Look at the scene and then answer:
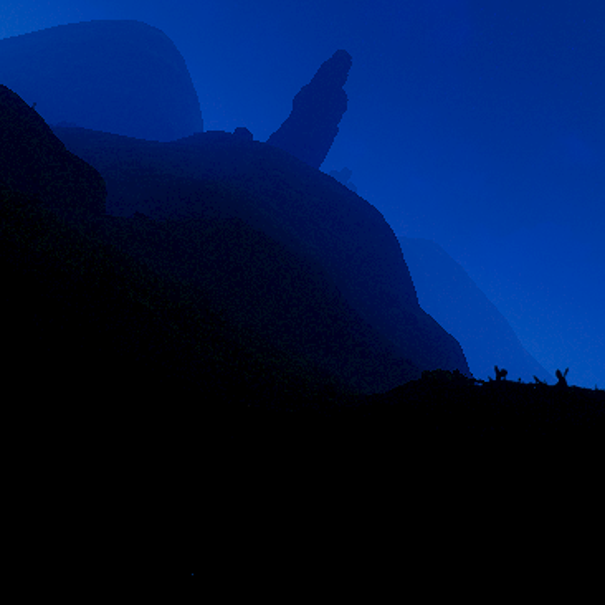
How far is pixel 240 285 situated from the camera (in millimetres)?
35053

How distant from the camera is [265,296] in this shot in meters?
35.4

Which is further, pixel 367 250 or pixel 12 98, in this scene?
pixel 367 250

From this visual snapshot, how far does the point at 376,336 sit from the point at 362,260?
2169 cm

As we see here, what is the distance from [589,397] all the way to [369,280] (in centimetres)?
6083

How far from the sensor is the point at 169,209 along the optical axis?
44.9m

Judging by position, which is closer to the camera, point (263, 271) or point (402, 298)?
point (263, 271)

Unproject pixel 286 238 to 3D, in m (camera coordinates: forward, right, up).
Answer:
(55.85, -1.71, 6.73)

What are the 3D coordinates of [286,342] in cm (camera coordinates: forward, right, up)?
(3079, -94, -233)

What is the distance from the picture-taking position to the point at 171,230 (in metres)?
34.4

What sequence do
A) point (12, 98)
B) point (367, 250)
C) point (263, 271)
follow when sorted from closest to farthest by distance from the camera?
point (12, 98) → point (263, 271) → point (367, 250)

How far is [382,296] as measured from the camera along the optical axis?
6703 cm

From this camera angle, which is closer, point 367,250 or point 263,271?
point 263,271

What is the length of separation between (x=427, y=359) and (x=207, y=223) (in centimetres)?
3392

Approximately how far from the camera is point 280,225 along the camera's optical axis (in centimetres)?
5865

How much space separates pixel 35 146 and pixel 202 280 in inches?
494

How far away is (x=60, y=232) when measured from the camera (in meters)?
18.0

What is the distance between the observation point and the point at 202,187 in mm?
52331

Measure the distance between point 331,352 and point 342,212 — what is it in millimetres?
44138

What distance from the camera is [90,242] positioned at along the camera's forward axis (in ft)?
67.4

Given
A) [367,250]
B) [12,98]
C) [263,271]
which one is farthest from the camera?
[367,250]

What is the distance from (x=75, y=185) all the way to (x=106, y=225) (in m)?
3.11

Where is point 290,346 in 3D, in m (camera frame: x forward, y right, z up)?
(30.20, -0.74, -2.47)
